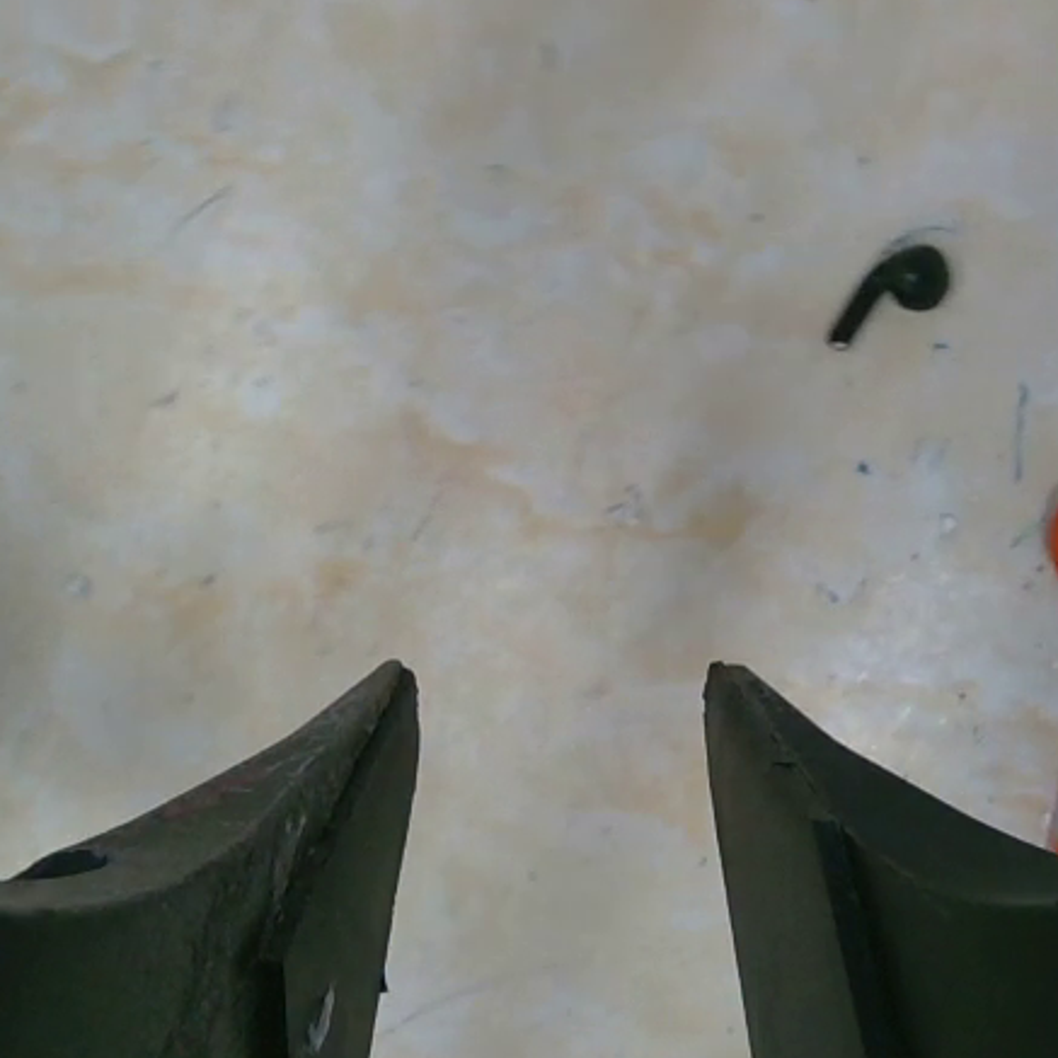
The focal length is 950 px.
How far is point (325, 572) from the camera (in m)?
0.275
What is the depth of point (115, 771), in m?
0.298
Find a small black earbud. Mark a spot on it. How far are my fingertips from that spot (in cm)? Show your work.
Where the fingertips would meet: pixel (566, 679), depth ≈ 14.9 cm
Small black earbud: pixel (916, 274), depth ≈ 22.9 cm
Ahead = object depth - fingertip depth = 22.9 - 14.9 = 8.0 cm
Right of the fingertips ≈ 8.3 cm
Down from the fingertips ≈ -8.7 cm
Total distance = sqrt(ahead^2 + right^2 + down^2) = sqrt(8.0^2 + 8.3^2 + (-8.7)^2) = 14.4 cm
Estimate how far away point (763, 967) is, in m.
0.104
